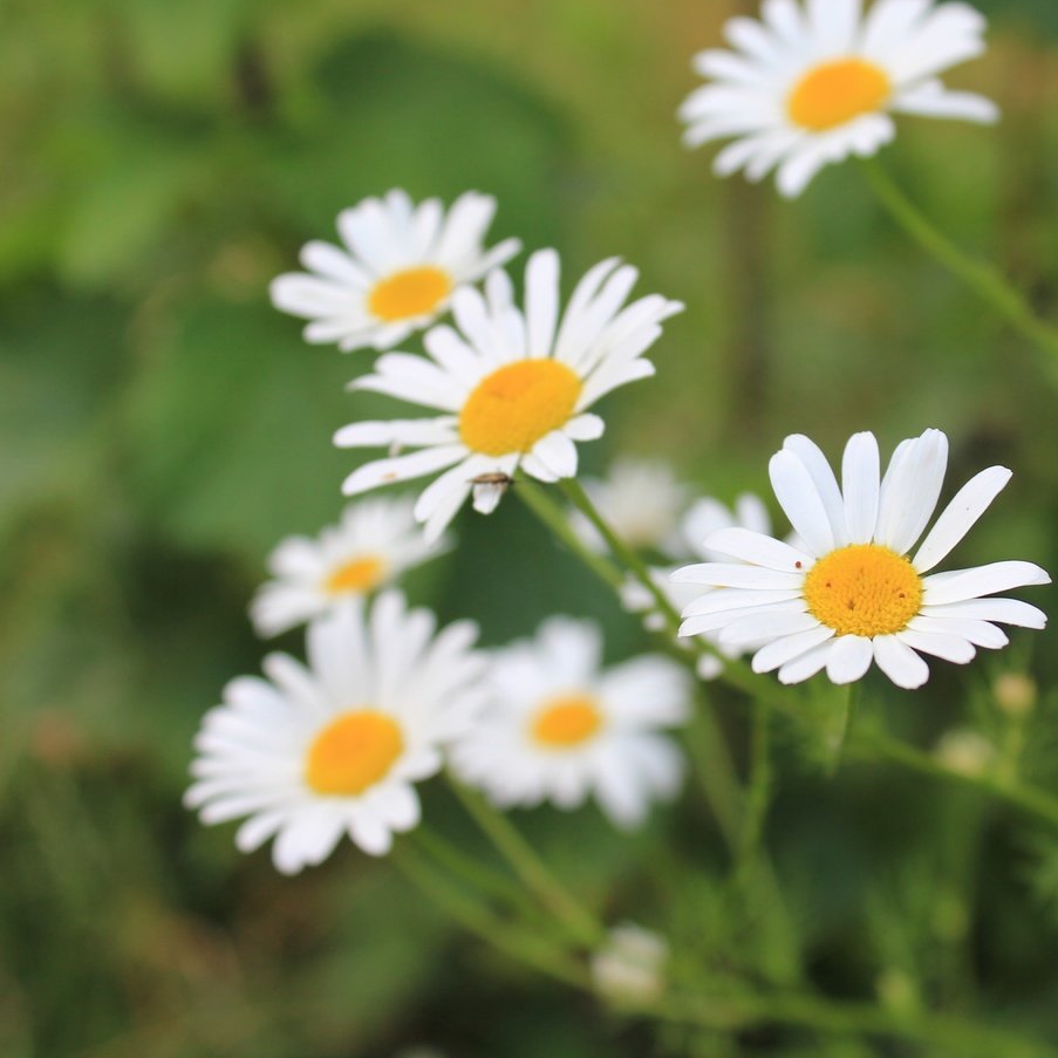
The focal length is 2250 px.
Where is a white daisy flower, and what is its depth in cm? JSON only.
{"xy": [860, 568], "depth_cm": 22.2}
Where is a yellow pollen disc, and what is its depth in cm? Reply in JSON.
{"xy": [519, 405], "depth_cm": 23.9}
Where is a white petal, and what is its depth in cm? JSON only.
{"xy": [960, 517], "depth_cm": 22.0}
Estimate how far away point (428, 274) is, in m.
0.266
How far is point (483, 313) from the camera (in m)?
0.252
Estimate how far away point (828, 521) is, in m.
0.227
